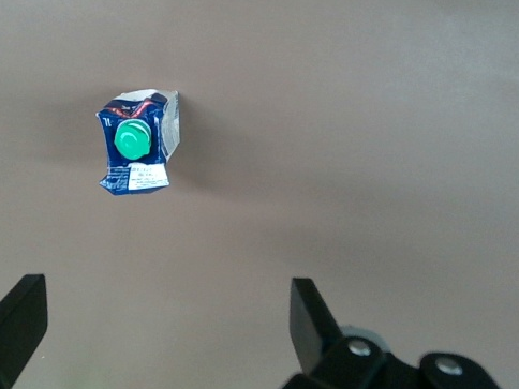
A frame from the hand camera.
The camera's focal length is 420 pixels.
<question>From the tips of the fingers, how far forward along the approach axis is the green cap? (in cm)</question>
<answer>~19.8 cm</answer>
<question>Left or right of the claw is the green cap?</question>
<answer>Left</answer>
